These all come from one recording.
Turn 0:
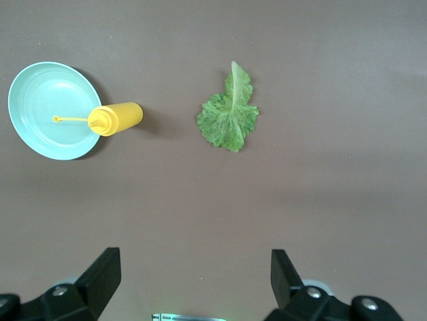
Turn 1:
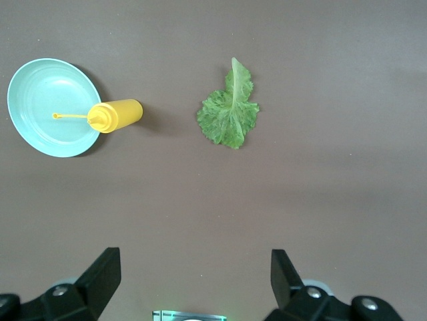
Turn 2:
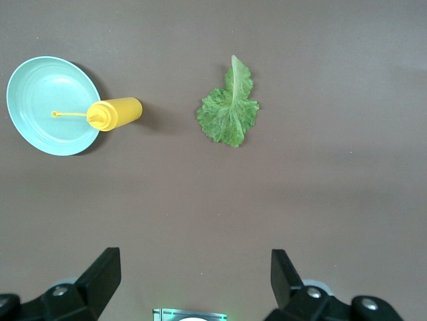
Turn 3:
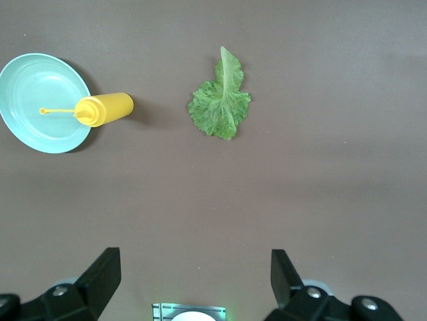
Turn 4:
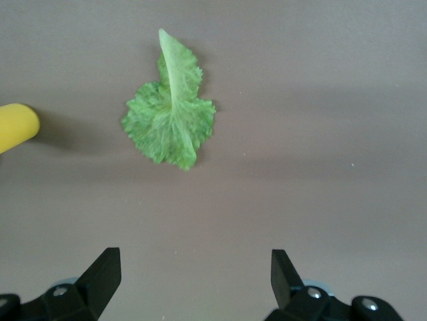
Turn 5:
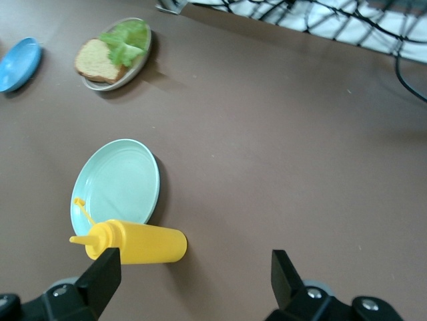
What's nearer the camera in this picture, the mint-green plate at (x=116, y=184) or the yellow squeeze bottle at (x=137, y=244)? the yellow squeeze bottle
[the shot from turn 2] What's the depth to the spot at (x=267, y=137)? 542mm
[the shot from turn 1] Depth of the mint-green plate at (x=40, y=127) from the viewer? 553mm
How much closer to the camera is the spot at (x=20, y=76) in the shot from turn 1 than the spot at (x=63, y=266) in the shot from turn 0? 142mm
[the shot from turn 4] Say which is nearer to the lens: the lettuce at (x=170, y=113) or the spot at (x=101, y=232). the lettuce at (x=170, y=113)
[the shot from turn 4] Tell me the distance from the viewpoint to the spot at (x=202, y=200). 402mm
